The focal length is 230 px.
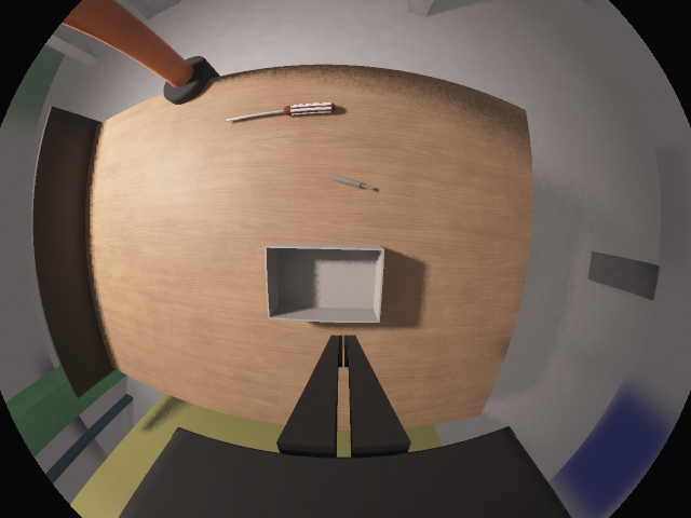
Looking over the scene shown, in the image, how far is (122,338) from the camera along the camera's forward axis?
30.5 cm

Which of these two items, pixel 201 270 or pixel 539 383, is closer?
pixel 201 270

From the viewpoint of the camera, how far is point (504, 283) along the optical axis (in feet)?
0.962

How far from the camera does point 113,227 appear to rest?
269 mm

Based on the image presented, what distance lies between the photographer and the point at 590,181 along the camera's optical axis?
2.737 ft

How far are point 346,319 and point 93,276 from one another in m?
0.556

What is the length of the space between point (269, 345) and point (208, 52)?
1435 mm

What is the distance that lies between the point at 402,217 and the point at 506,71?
136.9 centimetres

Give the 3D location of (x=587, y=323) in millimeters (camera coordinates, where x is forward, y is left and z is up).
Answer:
(993, -1842, -488)

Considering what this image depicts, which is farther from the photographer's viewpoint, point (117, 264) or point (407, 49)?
point (407, 49)

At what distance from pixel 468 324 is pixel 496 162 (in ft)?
0.802

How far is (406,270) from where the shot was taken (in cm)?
28.8

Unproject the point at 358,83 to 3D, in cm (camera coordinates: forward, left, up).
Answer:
(24.8, -1.8, 23.7)

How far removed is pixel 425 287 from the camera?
0.292 meters

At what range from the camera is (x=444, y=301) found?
29.5 centimetres

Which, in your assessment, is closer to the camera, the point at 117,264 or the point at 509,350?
the point at 117,264

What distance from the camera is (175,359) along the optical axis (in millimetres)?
309
